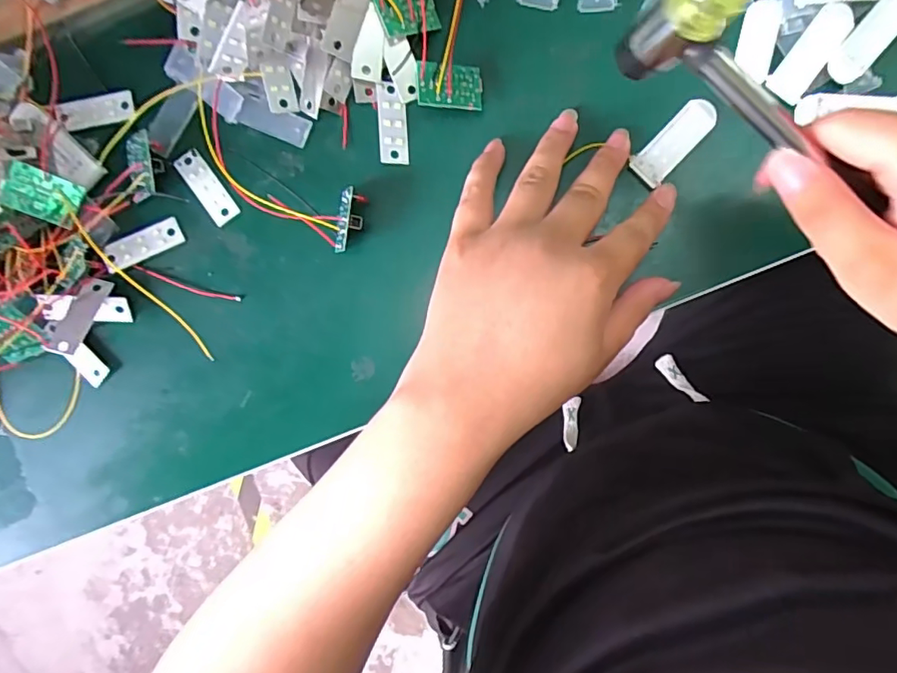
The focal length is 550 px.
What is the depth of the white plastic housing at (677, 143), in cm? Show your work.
Edge pixels: (712, 104), (639, 177)
Actual span ≈ 5.9 cm
Span in pixels = √((712 − 639)² + (177 − 104)²) = 103 px
Depth = focal length × actual span / span in pixels = 550 × 5.9 / 103 = 31.5 cm
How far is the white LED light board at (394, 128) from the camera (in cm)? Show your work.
Edge pixels: (388, 81), (394, 164)
Actual span ≈ 4.8 cm
Span in pixels = √((394 − 388)² + (164 − 81)²) = 83 px
Depth = focal length × actual span / span in pixels = 550 × 4.8 / 83 = 31.8 cm
